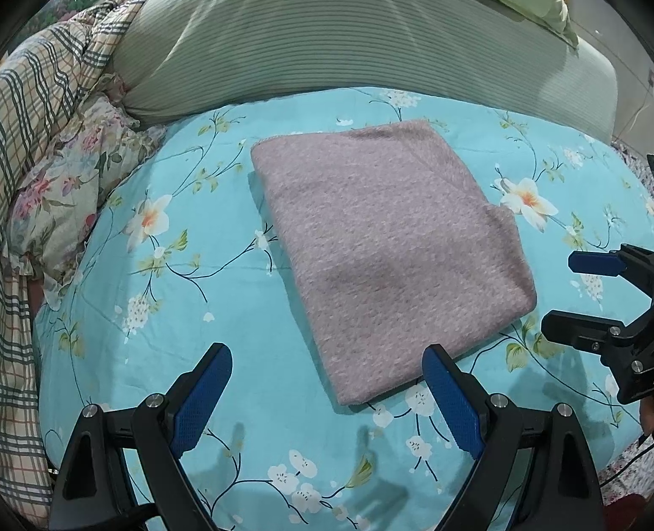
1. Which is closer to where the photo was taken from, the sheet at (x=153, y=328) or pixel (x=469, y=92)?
The sheet at (x=153, y=328), by the look of it.
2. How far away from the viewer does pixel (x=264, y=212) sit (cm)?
It's roughly 32.0 centimetres from the lens.
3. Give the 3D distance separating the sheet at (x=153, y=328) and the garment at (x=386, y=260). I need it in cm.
My estimate is 26.6 centimetres.
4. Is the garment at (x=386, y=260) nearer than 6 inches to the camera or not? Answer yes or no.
No.
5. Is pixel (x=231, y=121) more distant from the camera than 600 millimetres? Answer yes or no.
No.
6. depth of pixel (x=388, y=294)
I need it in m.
Its depth is about 0.219 metres.
